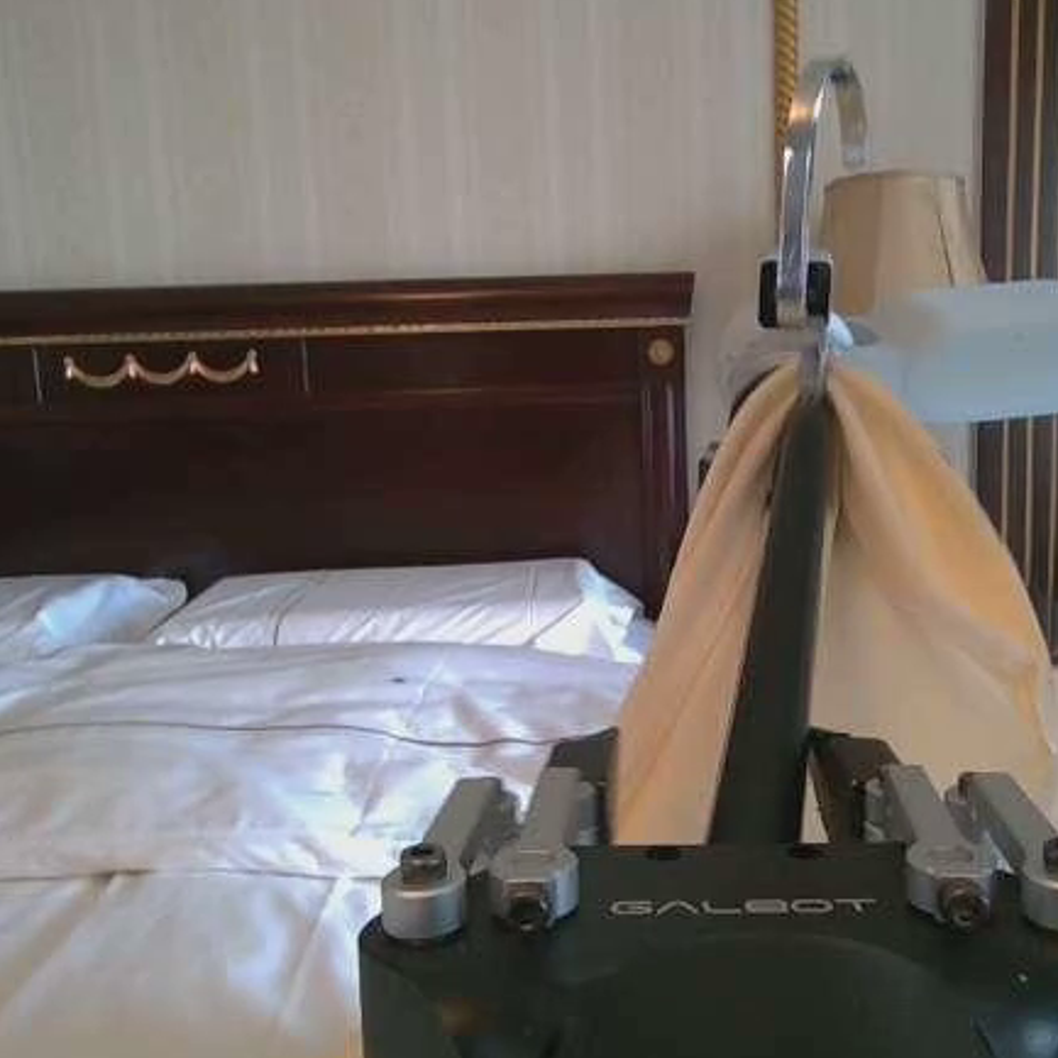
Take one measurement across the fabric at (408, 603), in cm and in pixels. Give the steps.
Physical size: about 72.4 cm
Endpoints: (198, 596), (640, 611)
Size in the image = sqrt((640 - 198)^2 + (611 - 596)^2) = 442 px
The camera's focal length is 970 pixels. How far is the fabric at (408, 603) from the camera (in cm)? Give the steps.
Distance from the camera = focal length * physical size / size in the image = 970 * 72.4 / 442 = 158.9 cm
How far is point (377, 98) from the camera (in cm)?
175.9
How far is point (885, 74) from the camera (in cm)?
180.3
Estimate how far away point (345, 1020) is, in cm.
60.0
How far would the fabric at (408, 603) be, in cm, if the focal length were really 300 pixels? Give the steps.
Distance from the camera = focal length * physical size / size in the image = 300 * 72.4 / 442 = 49.1 cm
